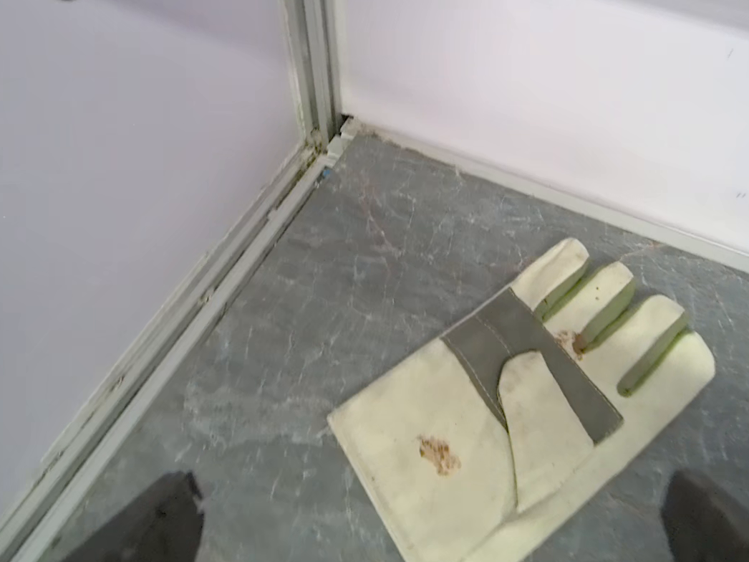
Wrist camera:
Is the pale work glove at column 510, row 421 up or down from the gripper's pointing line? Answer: down
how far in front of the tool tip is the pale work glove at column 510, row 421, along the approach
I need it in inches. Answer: 6.7
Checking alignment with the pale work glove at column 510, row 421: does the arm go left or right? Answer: right
